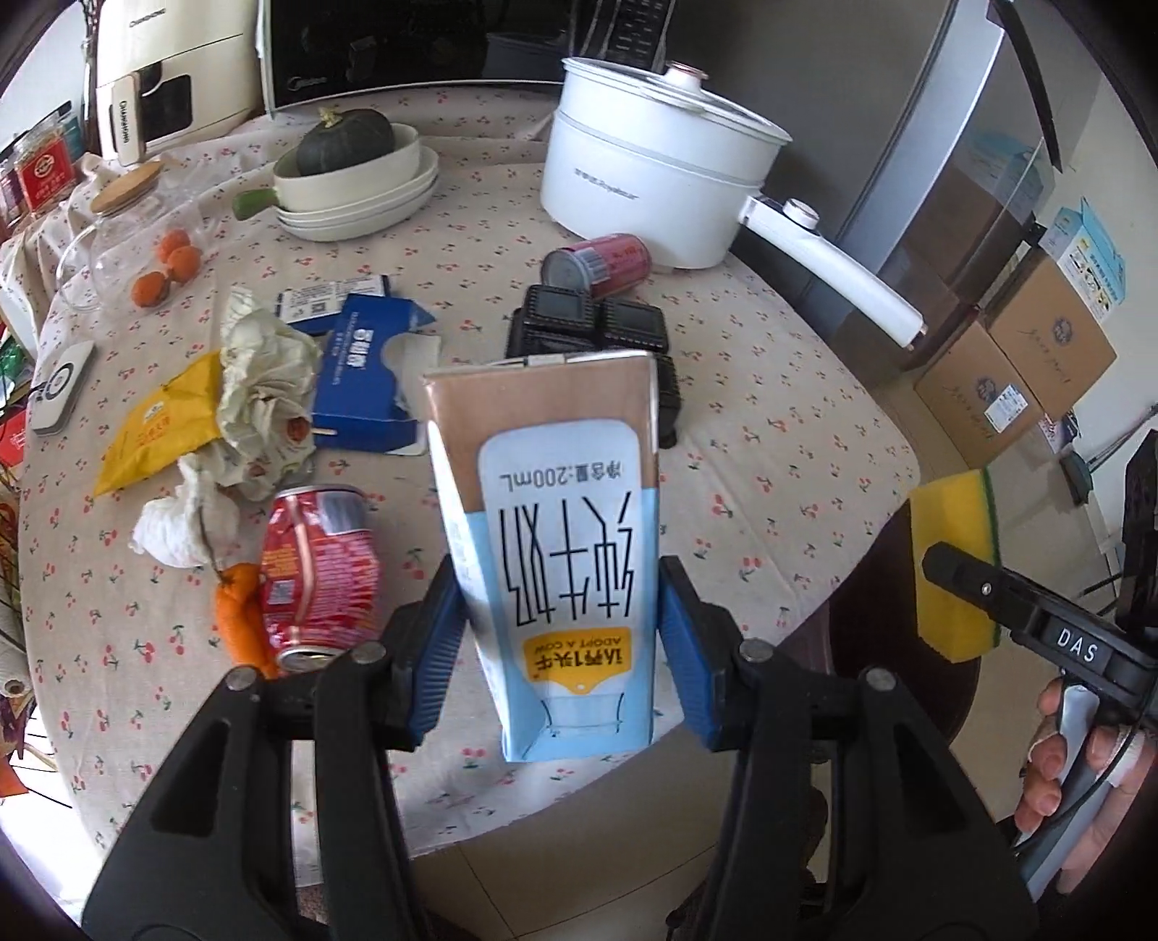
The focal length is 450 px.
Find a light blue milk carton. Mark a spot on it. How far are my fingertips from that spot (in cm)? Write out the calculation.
Where the fingertips would meet: at (559, 572), depth ≈ 13.1 cm
Light blue milk carton: at (544, 446), depth ≈ 9.0 cm
Ahead = object depth − fingertip depth = 9.0 − 13.1 = -4.1 cm
Right of the fingertips ≈ -0.3 cm
Down from the fingertips ≈ -3.7 cm
Total distance = √(ahead² + right² + down²) = √((-4.1)² + (-0.3)² + (-3.7)²) = 5.5 cm
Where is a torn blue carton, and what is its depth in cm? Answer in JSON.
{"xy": [360, 413], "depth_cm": 23.1}
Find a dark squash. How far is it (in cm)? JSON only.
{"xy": [360, 135], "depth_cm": 29.4}
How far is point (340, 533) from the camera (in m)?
0.182
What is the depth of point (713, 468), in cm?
27.4
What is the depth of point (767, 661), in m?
0.072
